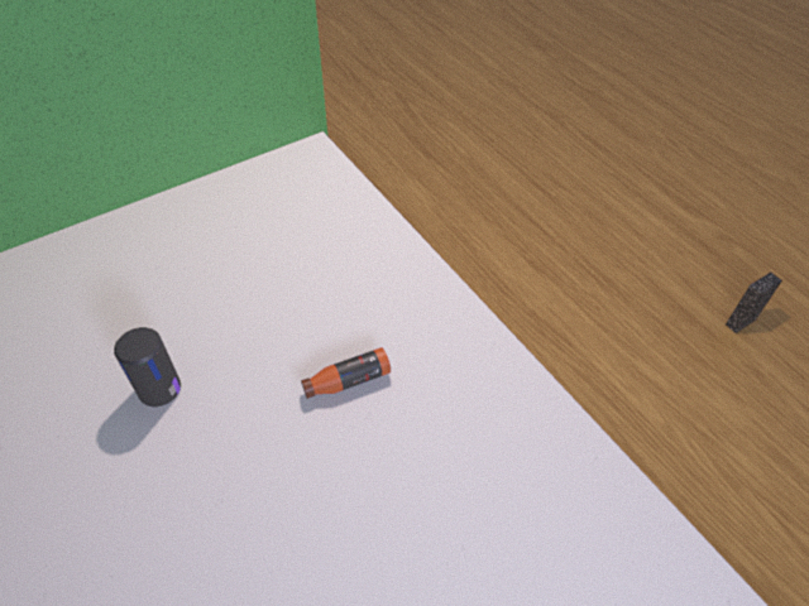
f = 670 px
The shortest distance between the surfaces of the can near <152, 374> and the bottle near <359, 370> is 187 millimeters.
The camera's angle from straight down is 39°.
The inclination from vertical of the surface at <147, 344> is 90°.
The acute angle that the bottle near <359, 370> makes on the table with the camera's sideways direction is 24°.
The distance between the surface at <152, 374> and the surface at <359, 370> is 298 millimeters.
